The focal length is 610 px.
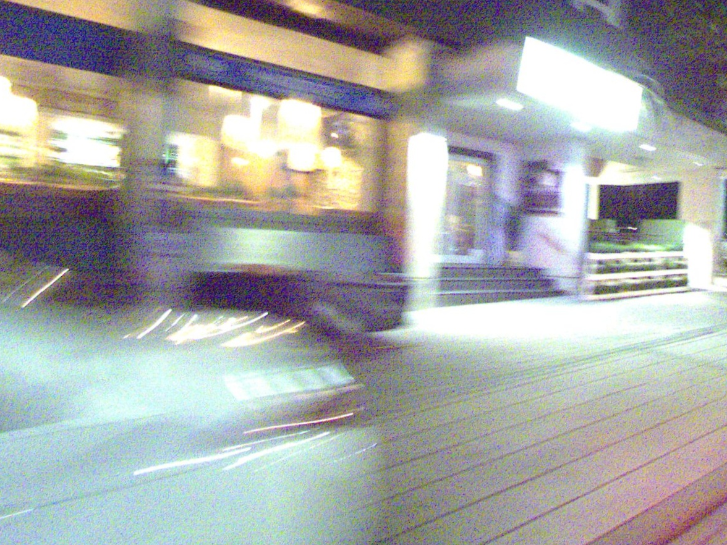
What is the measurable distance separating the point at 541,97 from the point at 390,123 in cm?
229

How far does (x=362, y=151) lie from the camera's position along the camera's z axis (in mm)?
9853

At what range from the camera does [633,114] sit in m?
9.93

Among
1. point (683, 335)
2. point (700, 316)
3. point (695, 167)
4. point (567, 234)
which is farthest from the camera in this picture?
point (695, 167)

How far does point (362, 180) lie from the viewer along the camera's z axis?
9.86 meters

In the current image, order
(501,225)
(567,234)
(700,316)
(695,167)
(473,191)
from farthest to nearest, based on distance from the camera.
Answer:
(695,167)
(473,191)
(501,225)
(567,234)
(700,316)

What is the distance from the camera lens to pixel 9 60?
6802mm

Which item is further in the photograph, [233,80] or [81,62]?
[233,80]

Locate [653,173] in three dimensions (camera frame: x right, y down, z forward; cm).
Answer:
(802, -262, 1635)

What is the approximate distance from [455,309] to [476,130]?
153 inches

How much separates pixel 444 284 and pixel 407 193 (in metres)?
1.59

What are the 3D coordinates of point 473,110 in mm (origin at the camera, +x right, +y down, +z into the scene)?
(1750, -2460, 9437)

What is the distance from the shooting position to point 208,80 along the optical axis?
7.80 meters

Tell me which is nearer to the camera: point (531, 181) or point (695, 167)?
point (531, 181)

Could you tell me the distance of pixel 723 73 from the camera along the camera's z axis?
528 inches

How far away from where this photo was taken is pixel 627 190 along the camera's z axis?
3369 cm

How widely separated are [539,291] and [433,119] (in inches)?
142

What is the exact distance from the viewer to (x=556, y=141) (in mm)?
11230

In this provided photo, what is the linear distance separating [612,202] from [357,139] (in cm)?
2729

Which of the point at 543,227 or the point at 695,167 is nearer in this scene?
the point at 543,227

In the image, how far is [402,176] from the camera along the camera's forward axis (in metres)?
9.03

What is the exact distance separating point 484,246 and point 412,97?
391 cm

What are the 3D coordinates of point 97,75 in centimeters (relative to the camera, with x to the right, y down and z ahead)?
(-311, -224, 728)
